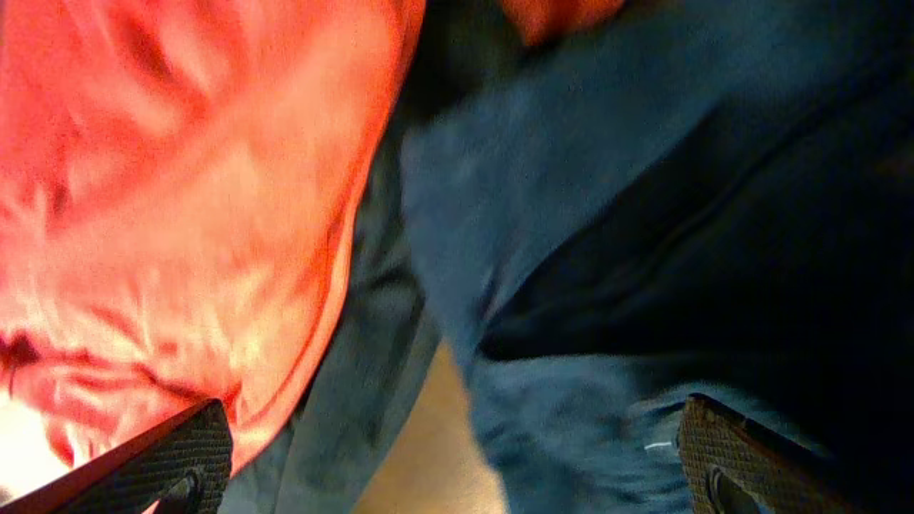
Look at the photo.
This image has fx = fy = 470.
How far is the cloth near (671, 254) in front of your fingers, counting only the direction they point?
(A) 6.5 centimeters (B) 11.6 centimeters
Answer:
A
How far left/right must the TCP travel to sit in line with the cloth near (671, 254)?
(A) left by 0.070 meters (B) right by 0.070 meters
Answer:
B
